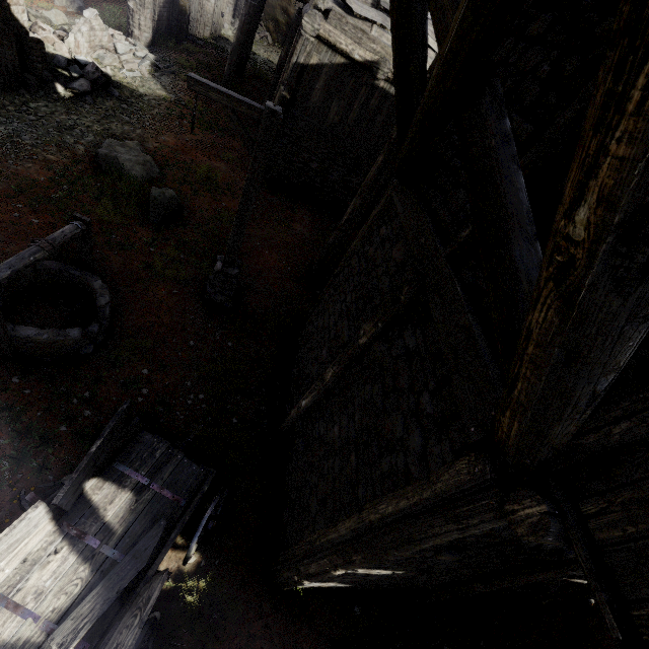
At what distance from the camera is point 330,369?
18.4 feet

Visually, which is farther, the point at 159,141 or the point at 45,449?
the point at 159,141

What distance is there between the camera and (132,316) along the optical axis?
738cm

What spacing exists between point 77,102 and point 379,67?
10.1 meters

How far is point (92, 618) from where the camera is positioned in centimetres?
380

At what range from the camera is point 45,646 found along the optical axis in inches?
143

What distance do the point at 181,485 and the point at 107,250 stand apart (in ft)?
20.0

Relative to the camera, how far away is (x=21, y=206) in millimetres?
7762

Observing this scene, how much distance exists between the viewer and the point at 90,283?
6.70 metres

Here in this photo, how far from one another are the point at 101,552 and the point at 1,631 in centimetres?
102

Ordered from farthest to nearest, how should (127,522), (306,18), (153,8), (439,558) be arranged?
(153,8)
(306,18)
(127,522)
(439,558)

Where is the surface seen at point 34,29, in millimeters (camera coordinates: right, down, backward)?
(-10309, -10489, -11555)

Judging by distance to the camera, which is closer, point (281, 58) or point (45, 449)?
point (45, 449)

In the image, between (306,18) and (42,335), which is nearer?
(42,335)

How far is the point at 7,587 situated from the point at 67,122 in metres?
12.0

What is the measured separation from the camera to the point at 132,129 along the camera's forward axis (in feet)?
36.6

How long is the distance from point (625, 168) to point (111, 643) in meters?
5.79

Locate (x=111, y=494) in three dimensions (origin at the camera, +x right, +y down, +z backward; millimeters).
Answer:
(-3155, 2511, -4797)

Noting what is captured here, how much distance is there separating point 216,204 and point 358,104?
6061 mm

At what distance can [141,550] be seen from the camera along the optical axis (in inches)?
174

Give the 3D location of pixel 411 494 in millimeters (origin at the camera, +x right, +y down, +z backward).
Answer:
(812, 1591, -3039)

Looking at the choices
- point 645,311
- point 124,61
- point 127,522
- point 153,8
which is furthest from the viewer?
point 153,8

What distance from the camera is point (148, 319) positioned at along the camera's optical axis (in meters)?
7.51
